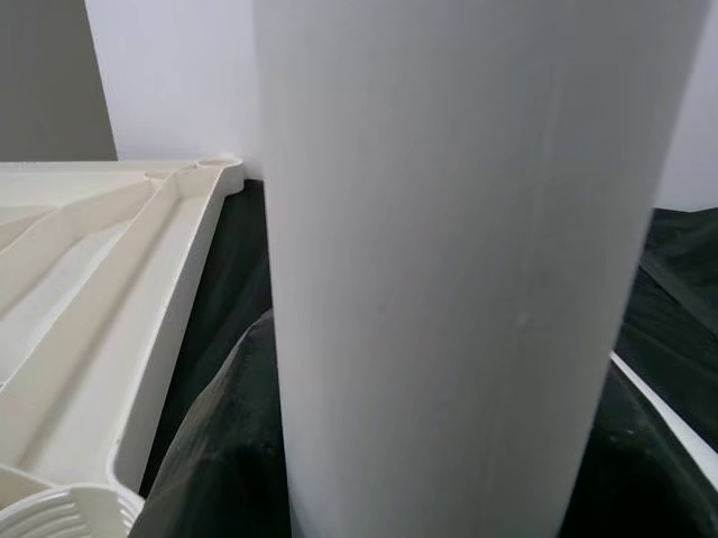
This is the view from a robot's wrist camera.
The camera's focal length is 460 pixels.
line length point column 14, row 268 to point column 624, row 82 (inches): 15.7
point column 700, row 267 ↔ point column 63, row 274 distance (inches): 20.6
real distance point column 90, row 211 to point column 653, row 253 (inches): 20.1
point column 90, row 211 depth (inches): 16.3
